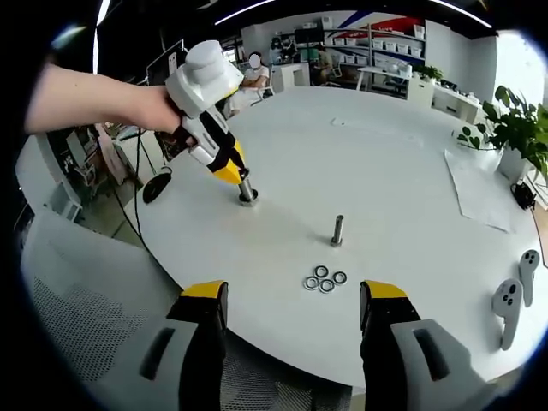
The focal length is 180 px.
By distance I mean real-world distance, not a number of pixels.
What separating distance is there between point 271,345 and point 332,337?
72 mm

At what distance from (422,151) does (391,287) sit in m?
0.476

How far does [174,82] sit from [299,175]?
28.6 centimetres

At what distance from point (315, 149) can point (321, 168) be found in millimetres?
81

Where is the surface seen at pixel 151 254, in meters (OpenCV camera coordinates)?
(-0.280, 0.105, 0.281)

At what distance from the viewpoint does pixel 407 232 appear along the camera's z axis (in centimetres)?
24.1

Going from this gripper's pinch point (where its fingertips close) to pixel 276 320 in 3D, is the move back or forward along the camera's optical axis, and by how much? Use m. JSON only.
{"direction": "forward", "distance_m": 0.060}

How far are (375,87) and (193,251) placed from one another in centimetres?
532.9

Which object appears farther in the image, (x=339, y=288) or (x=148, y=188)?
(x=148, y=188)

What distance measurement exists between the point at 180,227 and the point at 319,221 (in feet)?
0.881

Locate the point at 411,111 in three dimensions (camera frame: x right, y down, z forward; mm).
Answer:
(571, -424, 607)

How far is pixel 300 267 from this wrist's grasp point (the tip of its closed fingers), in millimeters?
111

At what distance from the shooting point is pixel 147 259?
0.887 ft

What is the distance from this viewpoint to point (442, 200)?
267 millimetres

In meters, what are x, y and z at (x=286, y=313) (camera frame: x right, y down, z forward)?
(-0.002, 0.136, 0.193)

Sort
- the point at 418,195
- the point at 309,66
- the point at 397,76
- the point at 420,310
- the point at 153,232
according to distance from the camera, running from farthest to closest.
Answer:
1. the point at 309,66
2. the point at 397,76
3. the point at 153,232
4. the point at 418,195
5. the point at 420,310

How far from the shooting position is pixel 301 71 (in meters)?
3.224

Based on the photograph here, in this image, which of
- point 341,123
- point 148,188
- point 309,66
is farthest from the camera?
point 309,66

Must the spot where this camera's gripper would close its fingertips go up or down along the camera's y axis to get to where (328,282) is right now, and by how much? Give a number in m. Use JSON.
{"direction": "down", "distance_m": 0.046}

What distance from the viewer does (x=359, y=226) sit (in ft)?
0.871

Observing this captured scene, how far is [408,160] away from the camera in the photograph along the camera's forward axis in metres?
0.364

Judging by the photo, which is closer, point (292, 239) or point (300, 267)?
point (300, 267)

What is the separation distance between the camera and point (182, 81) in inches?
5.09

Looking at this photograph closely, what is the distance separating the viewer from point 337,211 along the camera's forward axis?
29.2 centimetres

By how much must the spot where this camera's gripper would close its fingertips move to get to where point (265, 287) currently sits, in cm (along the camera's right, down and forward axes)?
(-4.0, 5.6, 9.3)

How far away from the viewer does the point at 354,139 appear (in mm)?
445
